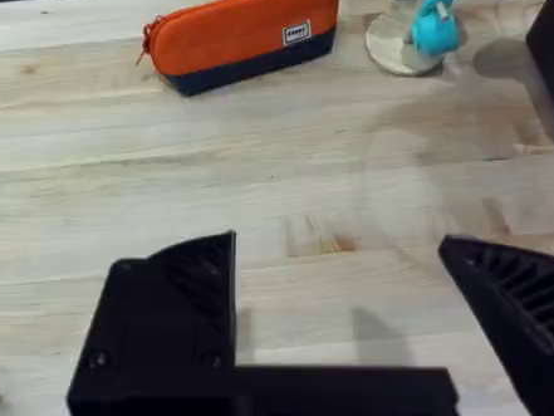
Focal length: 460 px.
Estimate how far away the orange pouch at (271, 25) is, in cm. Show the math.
Physical span ≈ 22.8 cm
Edge pixels: (154, 63), (337, 5)
Span in pixels = √((337 - 154)² + (63 - 5)²) = 192 px
Distance from the camera = focal length · physical span / span in pixels = 460 · 22.8 / 192 = 54.6 cm
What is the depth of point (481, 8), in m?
0.60
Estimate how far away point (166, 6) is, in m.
0.64
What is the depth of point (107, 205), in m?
0.53
